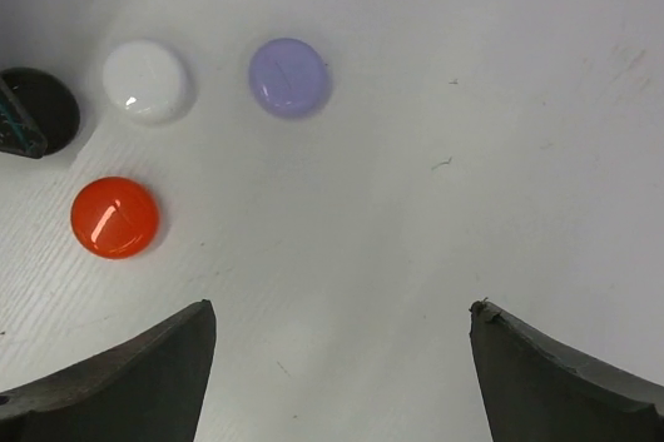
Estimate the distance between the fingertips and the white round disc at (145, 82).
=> ~22.2 cm
